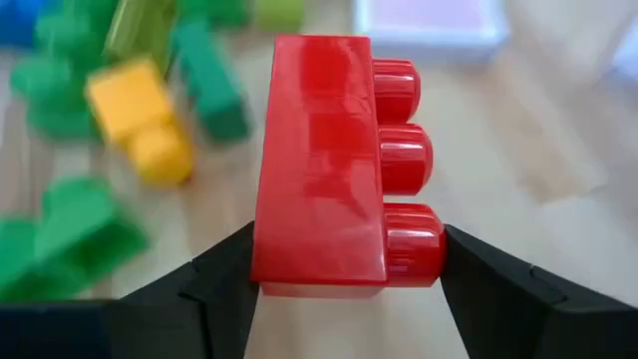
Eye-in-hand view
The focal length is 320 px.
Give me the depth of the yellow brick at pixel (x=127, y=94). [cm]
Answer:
15.5 cm.
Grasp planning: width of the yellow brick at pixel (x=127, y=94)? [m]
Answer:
Close to 0.034 m.
